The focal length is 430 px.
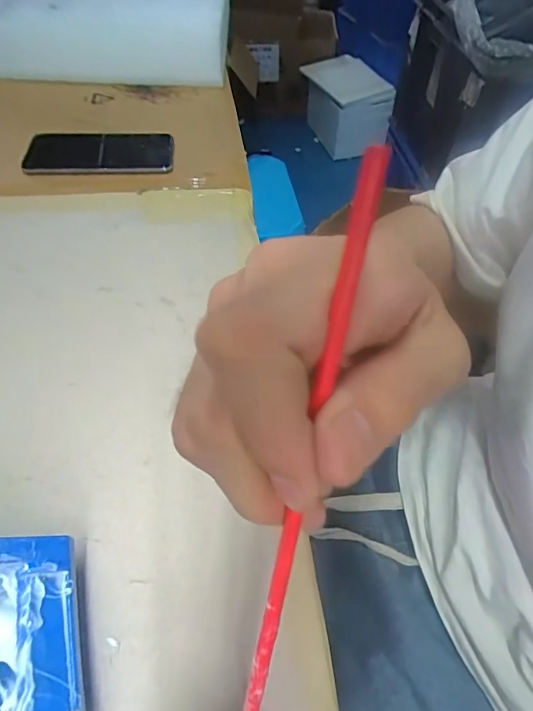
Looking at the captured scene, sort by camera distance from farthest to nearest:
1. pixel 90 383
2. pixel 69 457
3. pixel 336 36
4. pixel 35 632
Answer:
pixel 336 36 → pixel 90 383 → pixel 69 457 → pixel 35 632

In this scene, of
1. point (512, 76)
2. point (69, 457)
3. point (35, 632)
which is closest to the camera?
point (35, 632)

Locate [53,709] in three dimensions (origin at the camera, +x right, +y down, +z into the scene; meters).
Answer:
(-0.092, 0.154, 0.187)

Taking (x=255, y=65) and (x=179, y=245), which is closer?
(x=179, y=245)

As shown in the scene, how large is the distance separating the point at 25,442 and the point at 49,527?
0.06 metres

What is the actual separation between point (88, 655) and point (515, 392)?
0.31 metres

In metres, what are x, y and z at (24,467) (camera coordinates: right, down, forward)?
(-0.161, 0.074, 0.287)

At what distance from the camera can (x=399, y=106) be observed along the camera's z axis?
126.2cm

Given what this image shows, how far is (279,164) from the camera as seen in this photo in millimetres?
979

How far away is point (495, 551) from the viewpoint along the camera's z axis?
1.099 ft

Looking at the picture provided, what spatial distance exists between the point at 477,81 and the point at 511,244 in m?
0.91

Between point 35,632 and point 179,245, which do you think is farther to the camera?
point 179,245

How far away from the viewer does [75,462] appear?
0.29 meters

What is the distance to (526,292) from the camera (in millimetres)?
273

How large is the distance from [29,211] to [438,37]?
112.6cm

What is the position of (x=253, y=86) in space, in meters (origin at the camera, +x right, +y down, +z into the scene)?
(-0.059, -1.270, 2.041)

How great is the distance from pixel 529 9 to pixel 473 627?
1.60 meters

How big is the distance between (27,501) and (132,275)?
207mm

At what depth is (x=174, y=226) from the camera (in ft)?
1.40

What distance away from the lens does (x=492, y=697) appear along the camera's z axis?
32.9cm

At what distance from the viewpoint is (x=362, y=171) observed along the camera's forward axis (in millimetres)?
1871

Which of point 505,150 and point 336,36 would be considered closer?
point 505,150

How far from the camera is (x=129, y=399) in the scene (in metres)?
0.32
